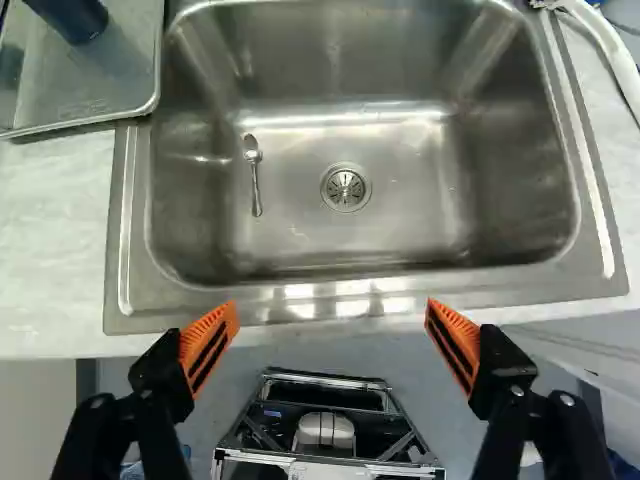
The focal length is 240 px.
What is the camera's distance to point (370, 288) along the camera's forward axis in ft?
0.928

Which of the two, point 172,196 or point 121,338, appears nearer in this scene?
point 121,338

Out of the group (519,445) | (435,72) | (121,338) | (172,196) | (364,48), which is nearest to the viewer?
(519,445)

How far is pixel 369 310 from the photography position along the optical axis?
281mm

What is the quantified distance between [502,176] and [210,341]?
0.501m

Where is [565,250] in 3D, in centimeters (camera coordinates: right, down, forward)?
(29.5, 0.2, 29.5)

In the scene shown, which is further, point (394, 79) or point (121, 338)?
point (394, 79)

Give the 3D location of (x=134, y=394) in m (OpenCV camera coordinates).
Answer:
(-0.084, 0.063, 0.101)

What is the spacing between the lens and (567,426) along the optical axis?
0.088 metres

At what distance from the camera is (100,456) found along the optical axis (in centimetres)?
8.6

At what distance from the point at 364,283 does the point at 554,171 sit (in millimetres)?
309

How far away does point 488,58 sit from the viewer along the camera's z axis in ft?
1.325

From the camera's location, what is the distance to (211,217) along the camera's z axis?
0.427m

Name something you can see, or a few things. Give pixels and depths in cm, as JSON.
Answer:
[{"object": "drain", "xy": [345, 187], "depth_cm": 52.5}, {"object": "spoon", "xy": [255, 179], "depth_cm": 50.7}]

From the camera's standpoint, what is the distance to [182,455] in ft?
0.272

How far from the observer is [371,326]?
0.279 metres

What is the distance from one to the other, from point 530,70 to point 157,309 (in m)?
0.604

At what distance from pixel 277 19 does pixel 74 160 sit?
34.8 cm
